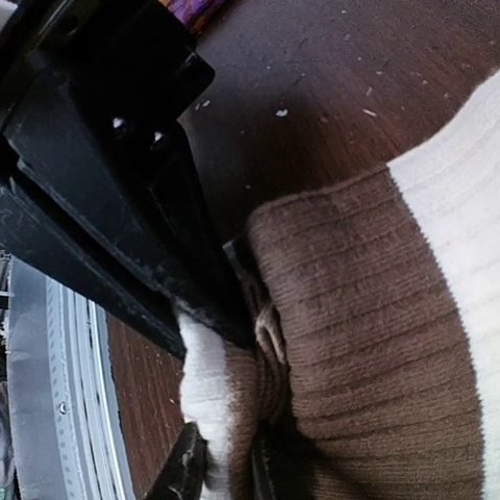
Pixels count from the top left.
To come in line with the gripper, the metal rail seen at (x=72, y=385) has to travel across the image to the right.
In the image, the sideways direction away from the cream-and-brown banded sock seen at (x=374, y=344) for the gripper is left.
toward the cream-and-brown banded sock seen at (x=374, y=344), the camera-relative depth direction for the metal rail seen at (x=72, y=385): closer
